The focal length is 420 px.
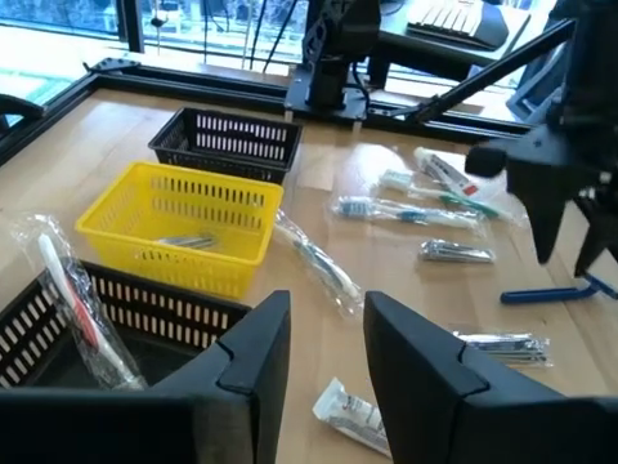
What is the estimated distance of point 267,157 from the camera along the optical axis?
0.53 metres

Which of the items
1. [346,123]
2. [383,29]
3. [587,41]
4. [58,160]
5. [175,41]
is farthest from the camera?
[175,41]

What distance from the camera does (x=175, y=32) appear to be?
2.71m

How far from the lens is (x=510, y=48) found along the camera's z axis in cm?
86.2

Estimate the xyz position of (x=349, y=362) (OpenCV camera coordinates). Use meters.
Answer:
(0.031, 0.103, 0.329)

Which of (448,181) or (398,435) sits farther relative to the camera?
(448,181)

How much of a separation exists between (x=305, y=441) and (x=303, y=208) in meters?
0.26

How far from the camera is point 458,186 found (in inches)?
21.19

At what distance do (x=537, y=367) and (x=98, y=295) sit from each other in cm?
35.3

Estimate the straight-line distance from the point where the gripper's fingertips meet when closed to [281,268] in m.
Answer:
0.29

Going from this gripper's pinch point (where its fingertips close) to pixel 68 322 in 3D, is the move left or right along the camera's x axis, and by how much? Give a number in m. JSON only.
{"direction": "left", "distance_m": 0.165}

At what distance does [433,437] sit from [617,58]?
1.097 ft

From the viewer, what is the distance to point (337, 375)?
318 millimetres

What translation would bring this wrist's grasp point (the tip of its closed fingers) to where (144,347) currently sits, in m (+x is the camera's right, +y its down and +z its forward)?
(-0.128, 0.067, 0.196)

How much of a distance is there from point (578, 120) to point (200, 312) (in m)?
0.31

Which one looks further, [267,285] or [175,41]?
[175,41]

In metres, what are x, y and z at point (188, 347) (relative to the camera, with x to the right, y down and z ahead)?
(-0.091, 0.087, 0.307)

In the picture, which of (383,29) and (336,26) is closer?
(336,26)

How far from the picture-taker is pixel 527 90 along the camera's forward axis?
1683 mm

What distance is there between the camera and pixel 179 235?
41.1cm

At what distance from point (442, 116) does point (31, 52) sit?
341.4cm

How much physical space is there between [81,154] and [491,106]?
67.6 cm

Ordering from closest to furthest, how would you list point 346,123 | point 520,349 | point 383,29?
point 520,349 < point 346,123 < point 383,29

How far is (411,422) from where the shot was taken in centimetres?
7.5

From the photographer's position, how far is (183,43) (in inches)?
107.71

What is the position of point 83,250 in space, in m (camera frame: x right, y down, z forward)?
(-0.212, 0.017, 0.378)

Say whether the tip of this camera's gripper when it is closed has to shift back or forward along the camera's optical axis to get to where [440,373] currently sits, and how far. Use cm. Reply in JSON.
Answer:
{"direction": "back", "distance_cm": 4.5}
